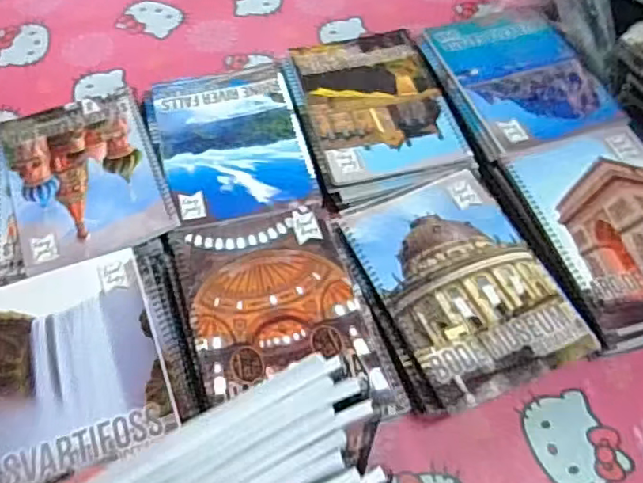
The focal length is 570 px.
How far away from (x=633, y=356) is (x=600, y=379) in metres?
0.042

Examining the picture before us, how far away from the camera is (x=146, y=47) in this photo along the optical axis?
715mm

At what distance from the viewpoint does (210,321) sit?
1.616 feet

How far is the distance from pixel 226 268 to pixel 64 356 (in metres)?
0.159

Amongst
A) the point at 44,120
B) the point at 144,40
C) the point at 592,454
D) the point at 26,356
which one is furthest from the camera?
the point at 144,40

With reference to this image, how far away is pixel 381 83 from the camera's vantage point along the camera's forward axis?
649 millimetres

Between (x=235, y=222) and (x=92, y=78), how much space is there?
0.302 meters

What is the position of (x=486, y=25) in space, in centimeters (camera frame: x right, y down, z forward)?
(19.3, -25.6, 70.3)

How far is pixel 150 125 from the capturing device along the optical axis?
0.594m

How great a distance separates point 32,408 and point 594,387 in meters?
0.479

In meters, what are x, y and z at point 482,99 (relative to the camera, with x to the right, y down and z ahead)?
(0.172, -0.155, 0.648)

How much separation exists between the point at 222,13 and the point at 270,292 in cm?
43.5

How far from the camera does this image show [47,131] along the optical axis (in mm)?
581

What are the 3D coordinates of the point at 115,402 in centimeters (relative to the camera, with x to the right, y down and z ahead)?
(-16.7, 13.0, 45.2)

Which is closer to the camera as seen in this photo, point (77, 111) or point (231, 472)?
point (231, 472)

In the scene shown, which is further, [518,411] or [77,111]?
[77,111]

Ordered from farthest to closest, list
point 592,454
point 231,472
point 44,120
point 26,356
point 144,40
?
point 144,40 > point 44,120 > point 592,454 > point 26,356 > point 231,472

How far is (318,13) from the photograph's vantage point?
0.768 metres

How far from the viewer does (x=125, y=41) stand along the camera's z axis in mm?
717

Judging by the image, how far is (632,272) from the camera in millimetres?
553

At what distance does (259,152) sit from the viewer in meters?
0.592

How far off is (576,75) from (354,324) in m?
0.396

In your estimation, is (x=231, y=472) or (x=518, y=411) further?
(x=518, y=411)
